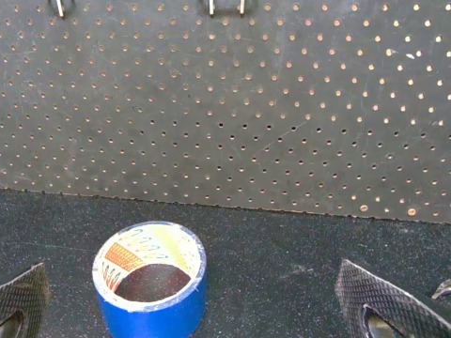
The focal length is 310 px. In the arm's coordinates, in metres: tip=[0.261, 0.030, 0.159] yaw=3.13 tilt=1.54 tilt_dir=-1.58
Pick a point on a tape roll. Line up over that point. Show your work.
Tape roll: at (150, 281)
Spot straight below the gripper: below the picture
Gap right in the picture ≈ -0.042 m
Gap up in the picture ≈ 0.125 m
Picture right, in the arm's axes = (cos(yaw), sin(yaw)) = (cos(3.13), sin(3.13)) = (-1.000, 0.012)
Picture up, in the arm's axes = (-sin(yaw), cos(yaw)) = (-0.012, -1.000)
Move = gap right × picture right + gap up × picture up = -0.042 × (-1.000, 0.012) + 0.125 × (-0.012, -1.000) = (0.041, -0.126) m
Goal = tip + move = (0.261, 0.030) + (0.041, -0.126) = (0.302, -0.096) m
Length of the move = √(0.041² + (-0.126)²) = 0.133 m
Lined up already (within 0.02 m)? 0.133 ≥ 0.02, so no
